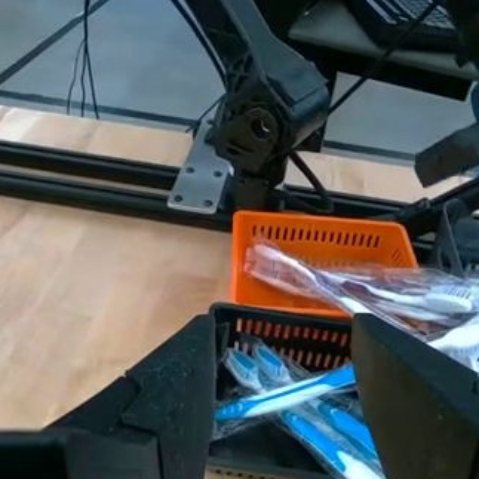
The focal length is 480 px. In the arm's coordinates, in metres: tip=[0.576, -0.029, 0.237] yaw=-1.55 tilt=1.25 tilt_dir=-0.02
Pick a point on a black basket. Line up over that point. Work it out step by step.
Black basket: pixel (260, 454)
Spot straight below the gripper: below the image
Error right in the image ≈ 0.026 m
Error up in the image ≈ 0.085 m
Image right, in the arm's axes = (cos(yaw), sin(yaw)) = (cos(-1.55), sin(-1.55)) = (0.021, -1.000)
Image up, in the arm's axes = (-sin(yaw), cos(yaw)) = (1.000, 0.021)
Move = error right * image right + error up * image up = 0.026 * (0.021, -1.000) + 0.085 * (1.000, 0.021) = (0.086, -0.024) m
Goal = tip + move = (0.576, -0.029) + (0.086, -0.024) = (0.662, -0.053) m
Length of the move = sqrt(0.086^2 + (-0.024)^2) = 0.089 m
Lined up already (within 0.02 m)? 0.089 >= 0.02, so no
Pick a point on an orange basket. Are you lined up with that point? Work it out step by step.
Orange basket: pixel (326, 240)
Spot straight below the gripper: below the image
Error right in the image ≈ 0.088 m
Error up in the image ≈ 0.266 m
Image right, in the arm's axes = (cos(yaw), sin(yaw)) = (cos(-1.55), sin(-1.55)) = (0.021, -1.000)
Image up, in the arm's axes = (-sin(yaw), cos(yaw)) = (1.000, 0.021)
Move = error right * image right + error up * image up = 0.088 * (0.021, -1.000) + 0.266 * (1.000, 0.021) = (0.268, -0.082) m
Goal = tip + move = (0.576, -0.029) + (0.268, -0.082) = (0.844, -0.111) m
Length of the move = sqrt(0.268^2 + (-0.082)^2) = 0.280 m
Lined up (within 0.02 m)? 0.280 >= 0.02, so no
